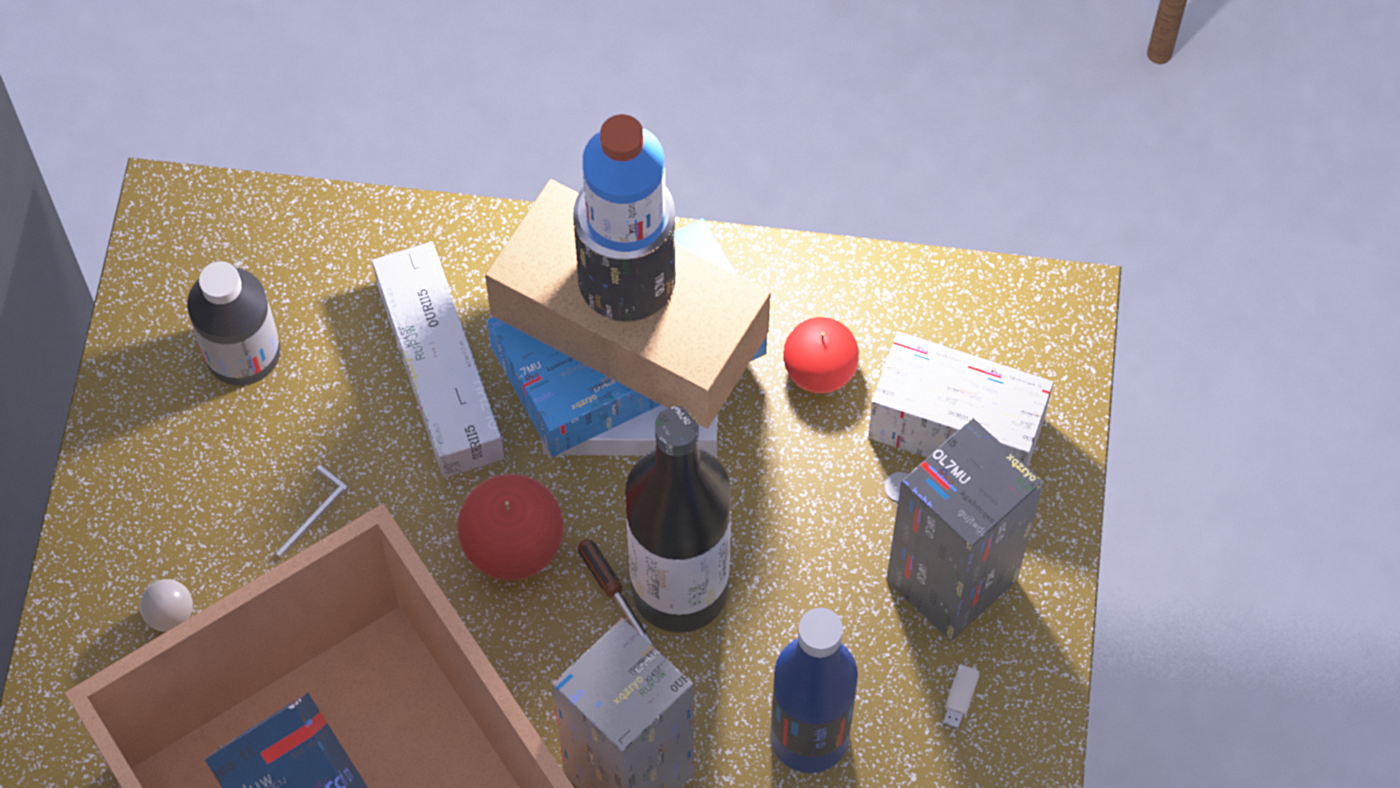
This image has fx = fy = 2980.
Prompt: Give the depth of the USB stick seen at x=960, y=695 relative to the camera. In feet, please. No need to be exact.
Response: 7

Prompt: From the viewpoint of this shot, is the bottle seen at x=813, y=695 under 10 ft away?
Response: yes

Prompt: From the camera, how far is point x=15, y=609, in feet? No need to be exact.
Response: 9

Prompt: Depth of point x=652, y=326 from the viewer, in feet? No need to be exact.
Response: 7

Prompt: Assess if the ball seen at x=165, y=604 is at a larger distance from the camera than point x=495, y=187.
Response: no

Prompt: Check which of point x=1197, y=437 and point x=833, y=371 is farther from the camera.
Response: point x=1197, y=437

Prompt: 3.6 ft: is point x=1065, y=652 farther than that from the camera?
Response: yes

